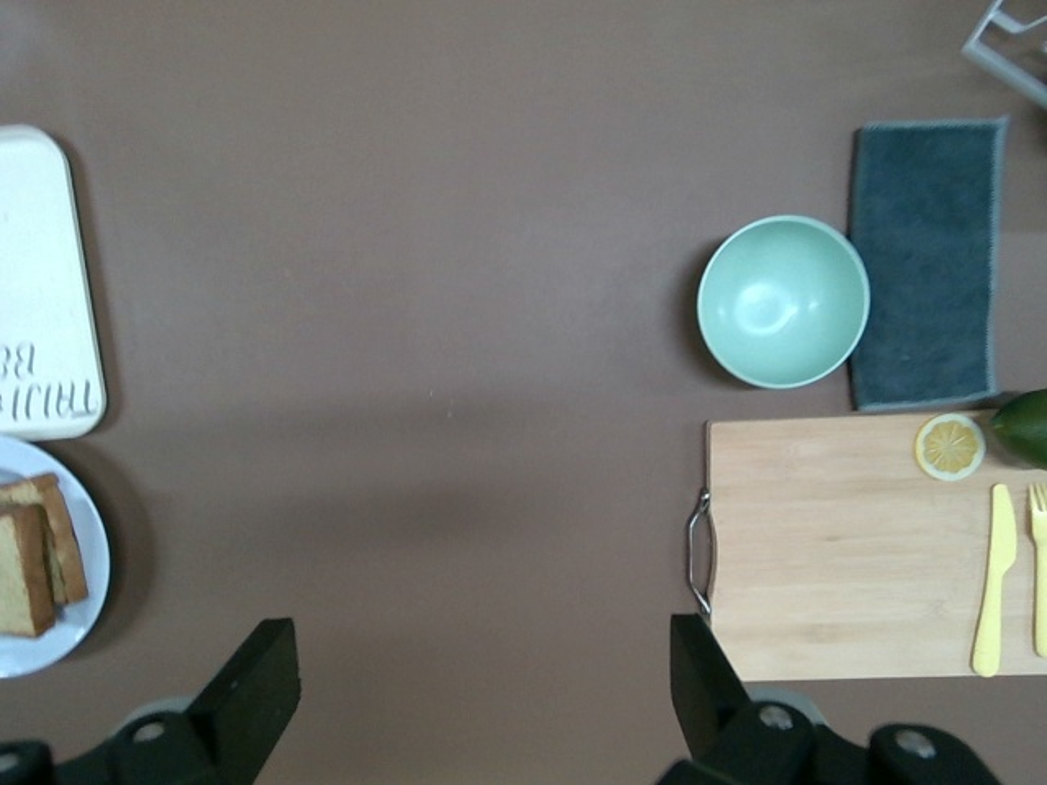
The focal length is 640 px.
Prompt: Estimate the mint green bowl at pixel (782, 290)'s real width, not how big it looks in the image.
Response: 132mm

